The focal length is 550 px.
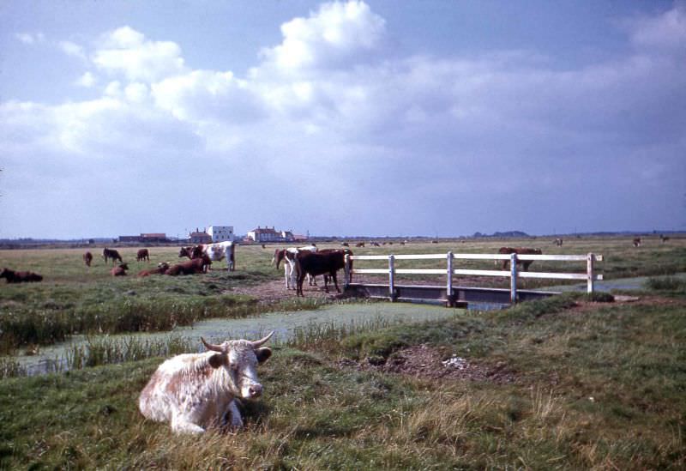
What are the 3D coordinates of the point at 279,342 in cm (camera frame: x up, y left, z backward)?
(-215, 126, -1106)

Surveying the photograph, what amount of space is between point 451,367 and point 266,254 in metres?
49.3

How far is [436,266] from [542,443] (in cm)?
3016

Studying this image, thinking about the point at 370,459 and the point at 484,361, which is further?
the point at 484,361

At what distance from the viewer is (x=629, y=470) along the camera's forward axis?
18.1ft

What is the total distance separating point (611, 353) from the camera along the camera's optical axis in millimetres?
8852

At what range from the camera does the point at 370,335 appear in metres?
11.0

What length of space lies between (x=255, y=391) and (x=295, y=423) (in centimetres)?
89

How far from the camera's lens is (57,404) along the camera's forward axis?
643 centimetres

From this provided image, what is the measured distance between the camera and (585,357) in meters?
8.84

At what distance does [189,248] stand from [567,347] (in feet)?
110

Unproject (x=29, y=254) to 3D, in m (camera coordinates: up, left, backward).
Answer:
(-1.99, 33.10, -58.38)

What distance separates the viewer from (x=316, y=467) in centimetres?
487

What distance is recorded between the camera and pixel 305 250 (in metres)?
24.5

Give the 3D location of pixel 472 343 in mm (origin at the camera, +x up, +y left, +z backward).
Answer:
(-2001, -2406, -10234)

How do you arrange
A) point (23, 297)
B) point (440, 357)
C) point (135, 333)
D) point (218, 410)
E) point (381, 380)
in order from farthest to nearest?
point (23, 297) → point (135, 333) → point (440, 357) → point (381, 380) → point (218, 410)

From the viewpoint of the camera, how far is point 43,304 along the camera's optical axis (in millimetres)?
16531

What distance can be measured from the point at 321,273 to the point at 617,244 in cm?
5769

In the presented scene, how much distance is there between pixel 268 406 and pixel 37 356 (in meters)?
5.99

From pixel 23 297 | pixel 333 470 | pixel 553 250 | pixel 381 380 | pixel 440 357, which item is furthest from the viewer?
pixel 553 250

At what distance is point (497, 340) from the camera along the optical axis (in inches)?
411

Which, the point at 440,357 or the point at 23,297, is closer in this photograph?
the point at 440,357

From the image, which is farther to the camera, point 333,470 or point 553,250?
point 553,250
